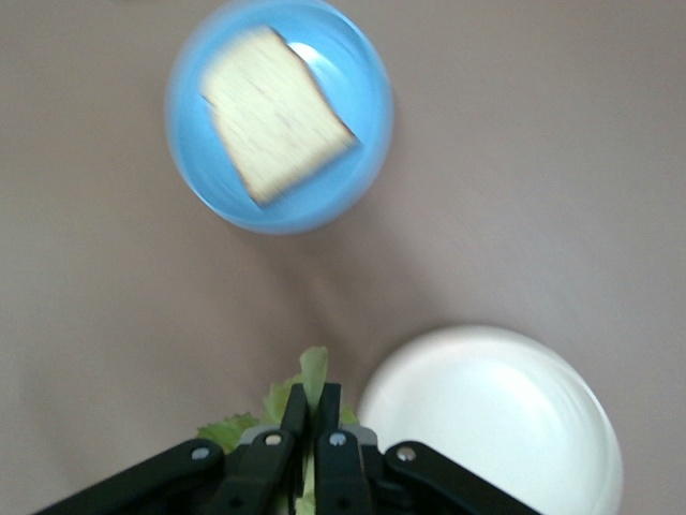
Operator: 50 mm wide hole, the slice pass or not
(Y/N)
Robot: N.
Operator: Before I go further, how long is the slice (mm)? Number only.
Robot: 134
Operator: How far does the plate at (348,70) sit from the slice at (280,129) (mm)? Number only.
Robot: 77
